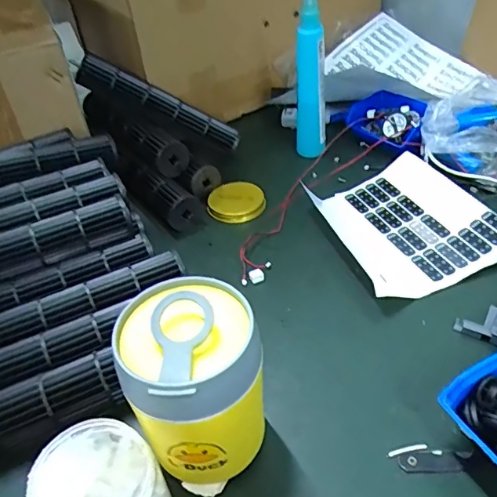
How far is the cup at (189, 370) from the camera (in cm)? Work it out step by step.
Opposite edges: (190, 276), (190, 488)
True size ≈ 14.5 cm
Apparent size = 488 − 276 = 212 px
Focal length ≈ 490 px
Depth = focal length × true size / apparent size = 490 × 14.5 / 212 = 33.5 cm
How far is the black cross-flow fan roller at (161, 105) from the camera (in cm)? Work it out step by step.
Opposite edges: (79, 66), (237, 147)
True size ≈ 24.3 cm
Apparent size = √((237 − 79)² + (147 − 66)²) = 178 px
Depth = focal length × true size / apparent size = 490 × 24.3 / 178 = 66.9 cm
